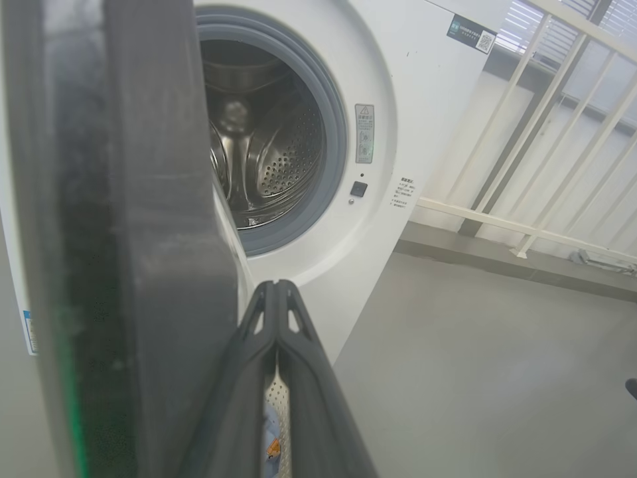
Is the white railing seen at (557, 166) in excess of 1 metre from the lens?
yes
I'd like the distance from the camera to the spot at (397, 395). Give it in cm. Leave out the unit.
77.2
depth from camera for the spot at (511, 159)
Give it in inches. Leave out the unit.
54.6
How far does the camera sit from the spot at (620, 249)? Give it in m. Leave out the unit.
1.702
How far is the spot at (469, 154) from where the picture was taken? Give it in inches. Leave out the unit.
55.1
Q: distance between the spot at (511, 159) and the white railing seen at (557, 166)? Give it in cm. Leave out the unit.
19.9
